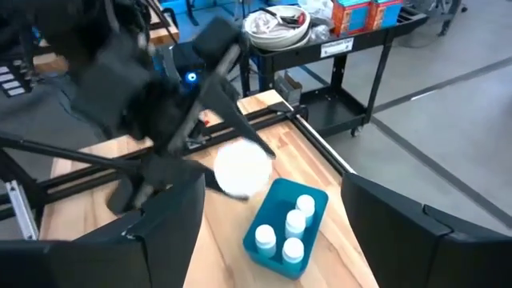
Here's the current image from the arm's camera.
<question>Looking at this frame, how far are the fingertips from the bottle located at column 266, row 234 (mm)? Roughly is fine. Leave out the unit.</question>
<answer>419</answer>
